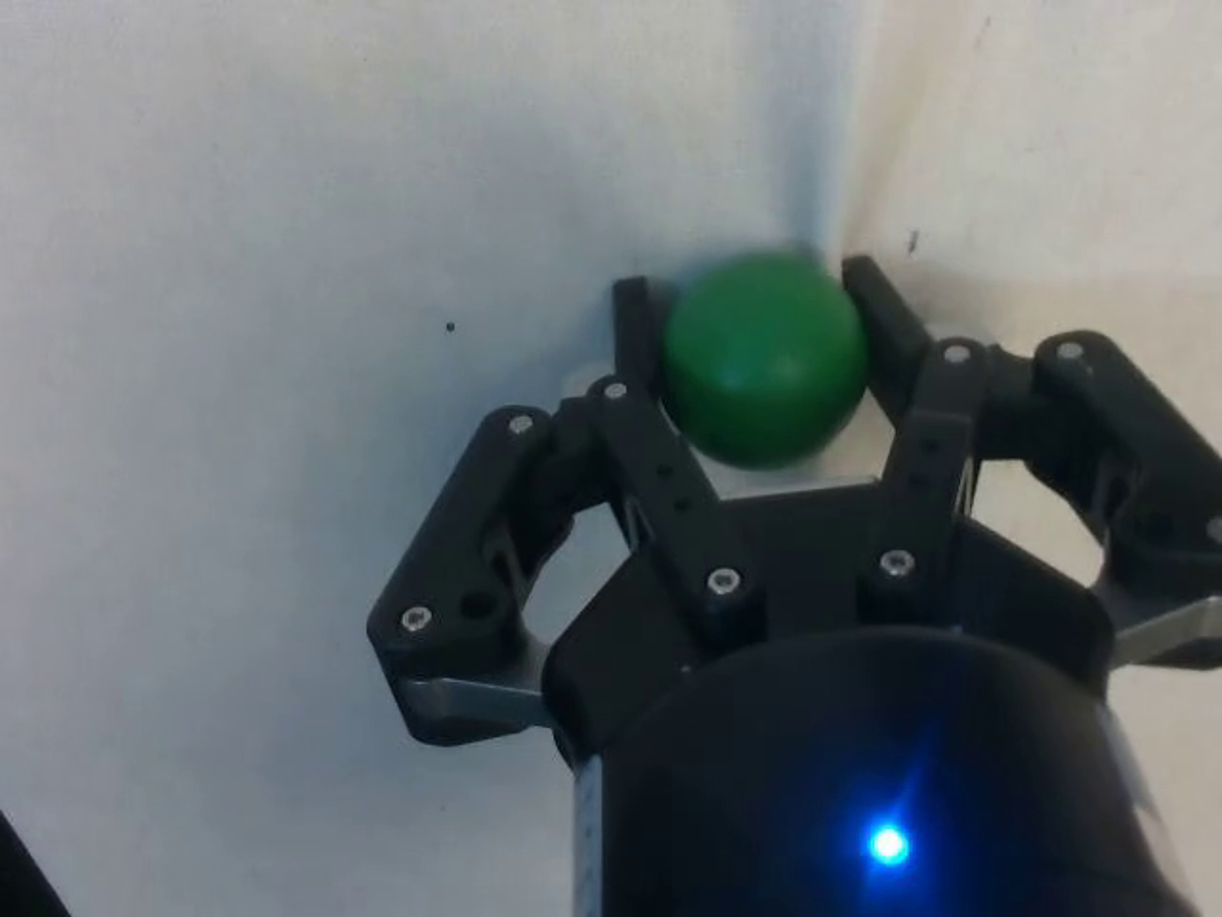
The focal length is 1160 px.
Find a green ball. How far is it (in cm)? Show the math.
Location: (764, 358)
Endpoints: (767, 251), (767, 469)
Size in pixels = 469 - 251 = 218 px
True size ≈ 4.5 cm
Depth = focal length * true size / size in pixels = 1160 * 4.5 / 218 = 23.9 cm
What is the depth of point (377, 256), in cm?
25.3
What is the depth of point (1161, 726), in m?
0.342
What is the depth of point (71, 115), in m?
0.236
